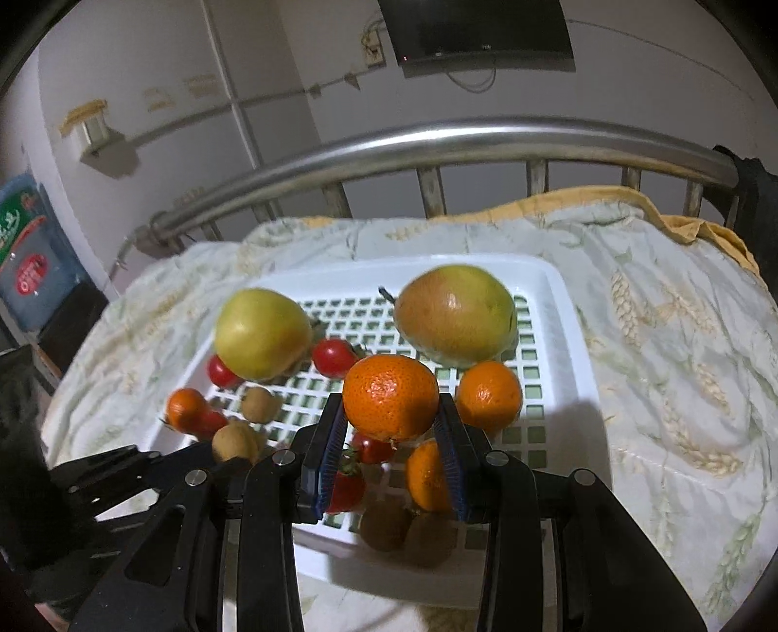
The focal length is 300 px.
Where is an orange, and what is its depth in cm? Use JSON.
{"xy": [390, 394], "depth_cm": 9.9}
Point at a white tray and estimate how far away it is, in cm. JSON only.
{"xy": [557, 433], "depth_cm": 14.8}
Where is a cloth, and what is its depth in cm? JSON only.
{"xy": [625, 255], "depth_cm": 23.5}
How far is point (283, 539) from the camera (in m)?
0.05
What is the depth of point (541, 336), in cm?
20.4
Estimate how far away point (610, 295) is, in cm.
20.6
